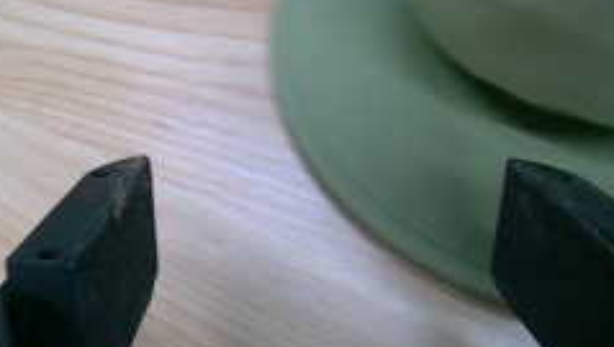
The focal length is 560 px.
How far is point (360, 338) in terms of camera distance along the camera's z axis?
119 mm

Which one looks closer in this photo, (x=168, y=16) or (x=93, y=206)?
(x=93, y=206)

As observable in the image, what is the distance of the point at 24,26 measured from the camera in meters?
0.168

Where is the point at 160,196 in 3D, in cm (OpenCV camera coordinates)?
(-3.6, 0.6, 13.7)

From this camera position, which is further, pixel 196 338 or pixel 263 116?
pixel 263 116

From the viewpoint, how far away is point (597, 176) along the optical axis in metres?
0.130

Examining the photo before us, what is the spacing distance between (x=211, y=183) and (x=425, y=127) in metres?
0.054

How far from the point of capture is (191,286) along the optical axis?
12.5 centimetres

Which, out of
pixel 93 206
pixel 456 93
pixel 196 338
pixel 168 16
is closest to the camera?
pixel 93 206

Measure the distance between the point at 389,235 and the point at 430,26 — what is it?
0.161 feet

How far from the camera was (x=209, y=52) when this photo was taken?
0.159 m

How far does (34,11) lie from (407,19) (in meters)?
0.114

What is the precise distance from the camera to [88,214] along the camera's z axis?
2.96 inches

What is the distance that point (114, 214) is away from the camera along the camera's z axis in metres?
0.078

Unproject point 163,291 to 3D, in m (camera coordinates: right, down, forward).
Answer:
(-0.033, 0.027, 0.125)

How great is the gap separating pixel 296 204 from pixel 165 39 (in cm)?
6.7

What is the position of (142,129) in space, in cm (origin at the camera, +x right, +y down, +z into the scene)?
(-4.4, -1.2, 14.7)

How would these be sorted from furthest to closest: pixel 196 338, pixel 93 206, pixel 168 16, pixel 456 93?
1. pixel 168 16
2. pixel 456 93
3. pixel 196 338
4. pixel 93 206

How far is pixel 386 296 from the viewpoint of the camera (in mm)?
123

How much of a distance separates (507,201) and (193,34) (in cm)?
10.5

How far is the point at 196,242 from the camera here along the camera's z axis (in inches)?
5.14

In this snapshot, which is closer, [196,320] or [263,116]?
[196,320]

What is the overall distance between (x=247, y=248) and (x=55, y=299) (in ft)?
0.219
